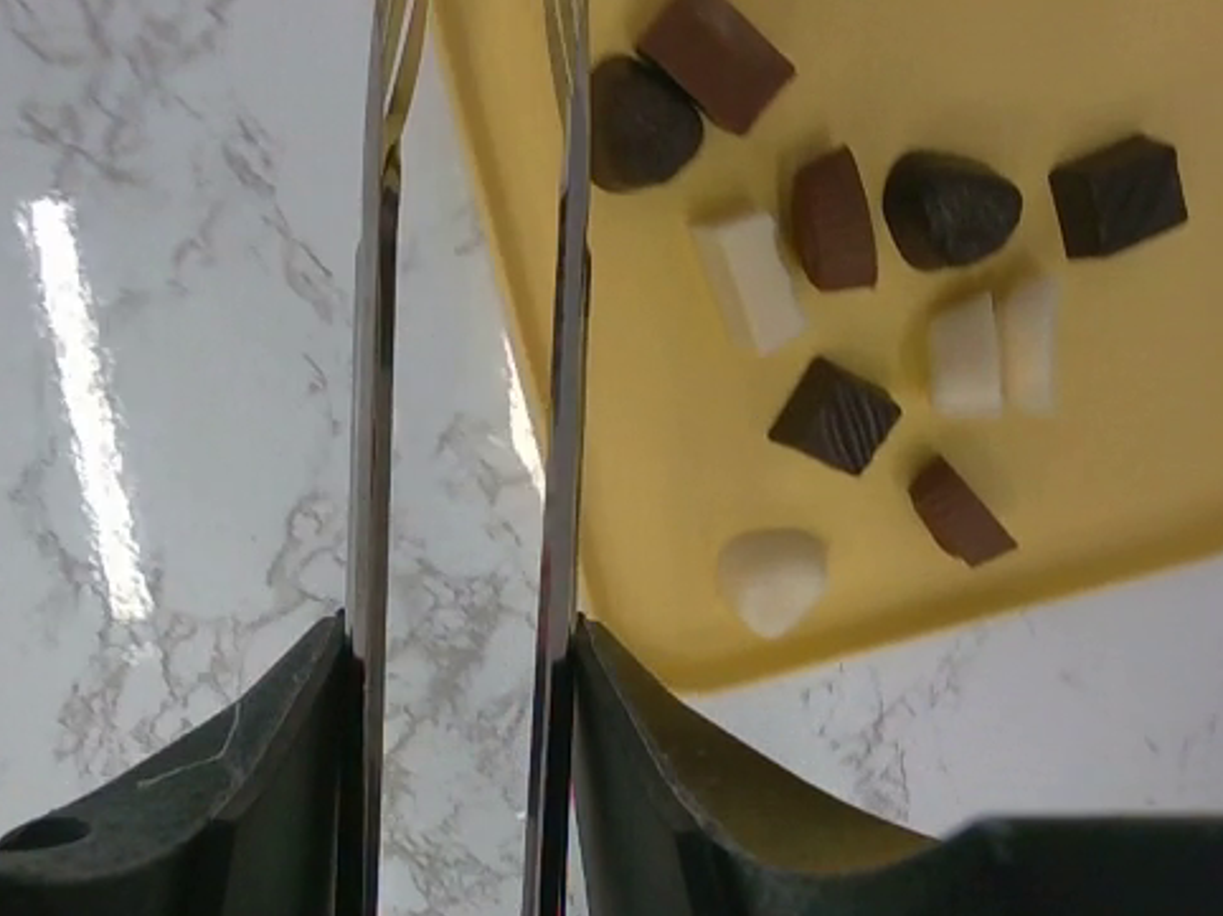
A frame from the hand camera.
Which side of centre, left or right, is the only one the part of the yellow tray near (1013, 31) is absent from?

Left

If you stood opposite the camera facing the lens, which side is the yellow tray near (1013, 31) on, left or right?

Left

